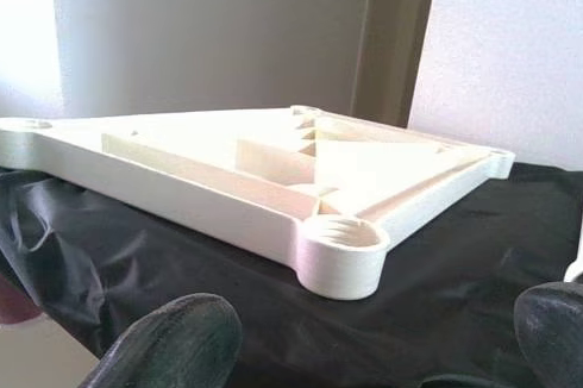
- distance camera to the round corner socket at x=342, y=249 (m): 0.249
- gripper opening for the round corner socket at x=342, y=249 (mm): 48
